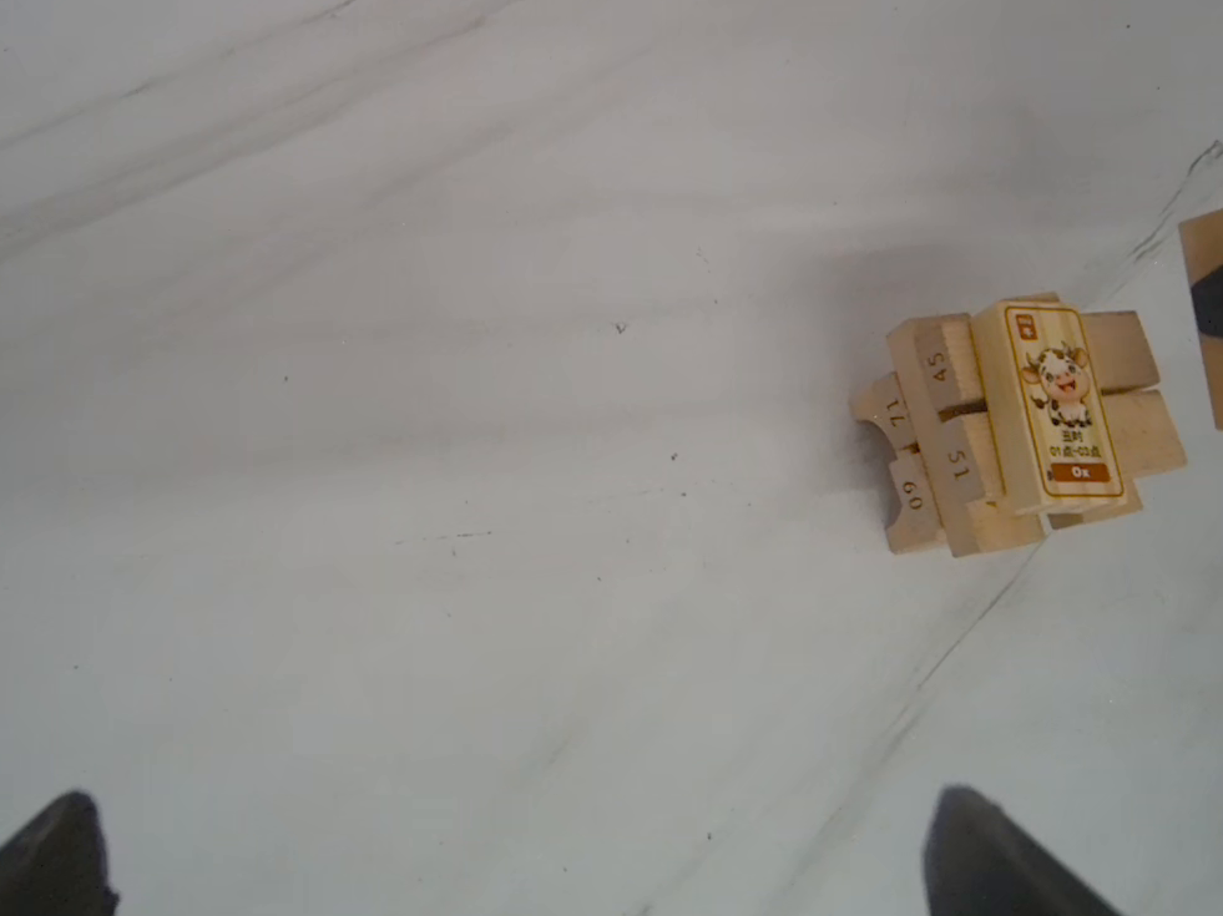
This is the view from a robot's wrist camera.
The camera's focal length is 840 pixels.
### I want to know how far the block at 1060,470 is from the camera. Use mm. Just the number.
246

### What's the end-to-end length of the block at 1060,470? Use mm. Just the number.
61

